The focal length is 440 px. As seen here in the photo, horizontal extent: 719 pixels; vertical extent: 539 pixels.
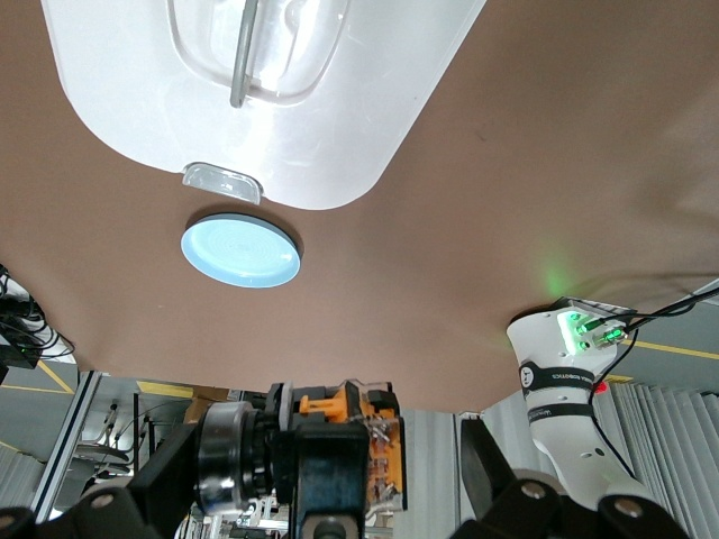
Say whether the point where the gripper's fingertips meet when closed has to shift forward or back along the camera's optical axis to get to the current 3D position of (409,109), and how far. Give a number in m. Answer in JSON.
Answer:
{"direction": "forward", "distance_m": 0.141}

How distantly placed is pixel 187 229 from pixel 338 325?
1.270 feet

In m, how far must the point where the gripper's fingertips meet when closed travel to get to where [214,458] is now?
0.045

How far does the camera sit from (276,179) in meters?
0.362

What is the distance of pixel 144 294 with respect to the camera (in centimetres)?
86.0

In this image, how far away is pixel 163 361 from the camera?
1.158m

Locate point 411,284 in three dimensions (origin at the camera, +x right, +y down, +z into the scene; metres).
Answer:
(0.090, 0.024, 0.788)

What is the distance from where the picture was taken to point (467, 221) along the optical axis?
2.089 feet

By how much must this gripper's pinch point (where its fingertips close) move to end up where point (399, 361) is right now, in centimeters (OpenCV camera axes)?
(10.4, 16.5, 92.4)

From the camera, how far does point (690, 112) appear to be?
0.468 meters

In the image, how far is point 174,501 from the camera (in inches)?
4.93

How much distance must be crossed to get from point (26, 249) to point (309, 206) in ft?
2.103

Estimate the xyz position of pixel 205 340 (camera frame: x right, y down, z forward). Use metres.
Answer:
(-0.374, 0.166, 1.034)

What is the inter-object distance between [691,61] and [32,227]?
900 millimetres

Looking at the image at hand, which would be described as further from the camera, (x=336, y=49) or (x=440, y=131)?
(x=440, y=131)

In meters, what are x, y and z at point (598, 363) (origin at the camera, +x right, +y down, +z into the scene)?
(0.436, 0.170, 0.796)

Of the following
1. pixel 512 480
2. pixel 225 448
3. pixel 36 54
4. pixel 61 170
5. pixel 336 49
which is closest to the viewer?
pixel 512 480

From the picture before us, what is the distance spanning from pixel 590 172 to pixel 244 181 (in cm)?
43.1

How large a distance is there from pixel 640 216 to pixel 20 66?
0.781 meters

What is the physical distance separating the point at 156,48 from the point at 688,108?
51.8cm

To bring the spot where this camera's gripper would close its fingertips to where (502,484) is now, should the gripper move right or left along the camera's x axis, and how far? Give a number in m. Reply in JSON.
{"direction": "right", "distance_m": 0.047}

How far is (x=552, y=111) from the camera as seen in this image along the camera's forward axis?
0.475 m

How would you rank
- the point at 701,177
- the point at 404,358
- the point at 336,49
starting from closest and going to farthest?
the point at 336,49 < the point at 701,177 < the point at 404,358

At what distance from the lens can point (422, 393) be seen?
1.291m

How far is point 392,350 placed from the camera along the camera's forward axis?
1.036 metres

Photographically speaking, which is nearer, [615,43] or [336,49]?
[336,49]
